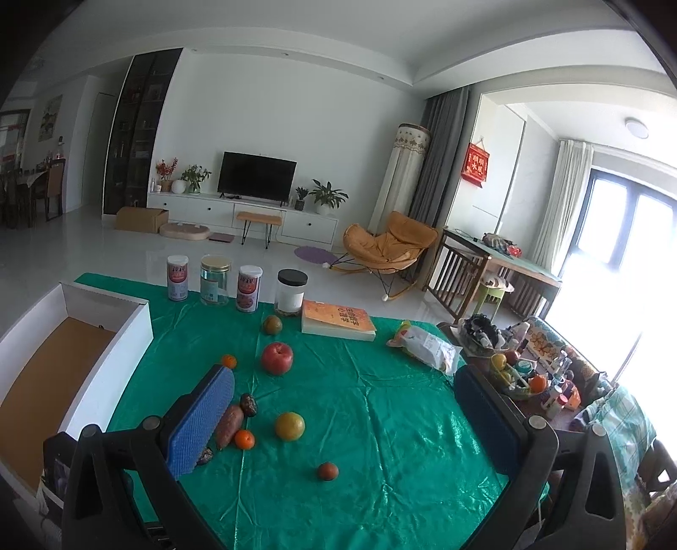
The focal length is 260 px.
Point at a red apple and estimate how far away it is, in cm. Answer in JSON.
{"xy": [278, 356], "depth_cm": 52.2}
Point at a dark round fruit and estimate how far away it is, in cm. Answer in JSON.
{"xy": [328, 470], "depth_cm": 33.6}
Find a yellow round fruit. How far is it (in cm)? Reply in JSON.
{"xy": [290, 426], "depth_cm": 38.8}
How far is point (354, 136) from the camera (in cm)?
281.1
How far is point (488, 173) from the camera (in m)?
2.47
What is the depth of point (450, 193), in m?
2.50
